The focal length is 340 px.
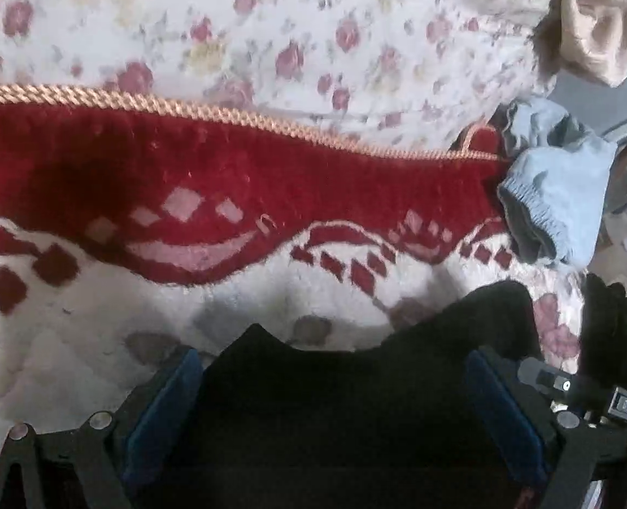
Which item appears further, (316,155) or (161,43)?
(316,155)

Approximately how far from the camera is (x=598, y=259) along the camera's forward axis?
3059 mm

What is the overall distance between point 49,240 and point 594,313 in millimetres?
658

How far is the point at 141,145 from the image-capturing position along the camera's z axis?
0.185 metres

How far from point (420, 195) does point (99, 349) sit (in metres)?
0.370

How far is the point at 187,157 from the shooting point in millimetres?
208

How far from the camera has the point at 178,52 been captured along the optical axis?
168 millimetres

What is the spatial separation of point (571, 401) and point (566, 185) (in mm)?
393

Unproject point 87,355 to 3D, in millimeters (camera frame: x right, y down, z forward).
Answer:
(-100, 44, 118)

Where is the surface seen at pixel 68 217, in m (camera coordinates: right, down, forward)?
(-0.134, -0.020, 0.146)

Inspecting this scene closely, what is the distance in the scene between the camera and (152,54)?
0.520 ft

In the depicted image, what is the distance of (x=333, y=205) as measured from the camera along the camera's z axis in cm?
30.1

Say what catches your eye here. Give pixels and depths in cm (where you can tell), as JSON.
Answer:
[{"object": "black pants", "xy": [332, 433]}, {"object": "light blue garment", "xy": [555, 193], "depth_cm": 37.0}]

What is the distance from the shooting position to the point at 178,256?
6.94 inches

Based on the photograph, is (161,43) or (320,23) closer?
(161,43)

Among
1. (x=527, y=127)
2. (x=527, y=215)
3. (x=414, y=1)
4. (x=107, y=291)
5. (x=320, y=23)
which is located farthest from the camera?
(x=527, y=127)

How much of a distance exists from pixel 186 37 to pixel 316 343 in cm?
20.4

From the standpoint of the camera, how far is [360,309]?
23.9 centimetres
